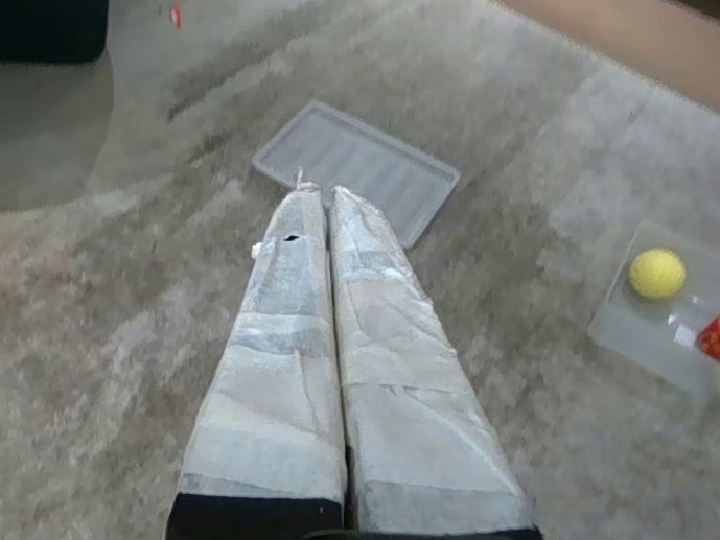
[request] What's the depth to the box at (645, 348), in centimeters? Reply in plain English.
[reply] The box at (645, 348) sits 93.5 centimeters from the camera.
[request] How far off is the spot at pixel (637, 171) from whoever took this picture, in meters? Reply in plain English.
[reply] Measured from the camera, the spot at pixel (637, 171) is 1.148 meters away.
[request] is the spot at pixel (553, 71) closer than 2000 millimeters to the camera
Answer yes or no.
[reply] yes
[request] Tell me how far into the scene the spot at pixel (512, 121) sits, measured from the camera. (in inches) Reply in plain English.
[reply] The spot at pixel (512, 121) is at a depth of 46.1 inches.
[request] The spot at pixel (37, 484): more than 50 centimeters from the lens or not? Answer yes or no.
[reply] yes
